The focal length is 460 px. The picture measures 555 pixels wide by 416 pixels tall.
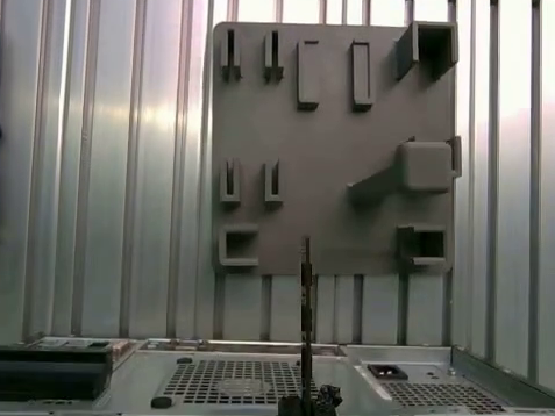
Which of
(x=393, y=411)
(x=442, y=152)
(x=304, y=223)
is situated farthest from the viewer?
(x=304, y=223)

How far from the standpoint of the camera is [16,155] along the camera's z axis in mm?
386

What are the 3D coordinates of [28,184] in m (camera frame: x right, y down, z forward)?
(-0.209, -0.020, 0.385)

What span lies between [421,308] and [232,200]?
0.620 feet

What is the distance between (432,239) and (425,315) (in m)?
0.07

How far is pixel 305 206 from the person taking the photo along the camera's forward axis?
0.39 metres

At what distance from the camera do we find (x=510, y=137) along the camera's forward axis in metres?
0.41

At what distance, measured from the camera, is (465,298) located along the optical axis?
1.312 ft

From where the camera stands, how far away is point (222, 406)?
0.761 ft

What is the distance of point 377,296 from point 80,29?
0.34 metres

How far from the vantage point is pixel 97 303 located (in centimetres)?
38.0

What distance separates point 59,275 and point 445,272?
1.078 feet

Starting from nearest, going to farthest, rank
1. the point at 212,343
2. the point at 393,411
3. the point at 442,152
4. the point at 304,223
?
the point at 393,411
the point at 442,152
the point at 212,343
the point at 304,223

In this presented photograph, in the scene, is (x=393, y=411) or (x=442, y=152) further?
(x=442, y=152)

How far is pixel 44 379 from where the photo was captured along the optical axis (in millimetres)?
234

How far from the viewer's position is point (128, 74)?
1.303 feet

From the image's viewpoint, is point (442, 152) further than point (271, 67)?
No

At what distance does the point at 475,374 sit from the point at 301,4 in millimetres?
338

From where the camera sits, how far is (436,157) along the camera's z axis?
0.26 m

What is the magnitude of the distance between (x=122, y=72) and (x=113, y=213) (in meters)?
0.12

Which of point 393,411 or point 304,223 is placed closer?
point 393,411

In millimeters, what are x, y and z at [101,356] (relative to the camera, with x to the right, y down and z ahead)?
(-97, 82, 250)

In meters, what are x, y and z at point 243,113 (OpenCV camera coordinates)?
(-0.029, -0.080, 0.395)
